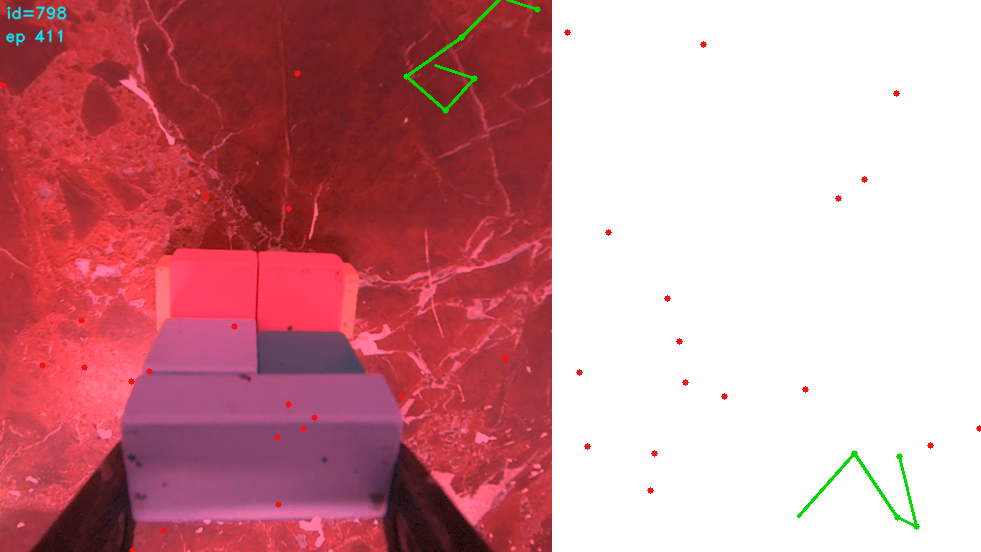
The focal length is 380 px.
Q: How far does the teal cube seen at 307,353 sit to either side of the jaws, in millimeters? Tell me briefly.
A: 16 millimeters to the right.
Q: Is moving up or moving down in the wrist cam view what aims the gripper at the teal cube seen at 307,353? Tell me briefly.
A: Direction: up.
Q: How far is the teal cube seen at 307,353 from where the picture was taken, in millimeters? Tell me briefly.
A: About 111 millimeters.
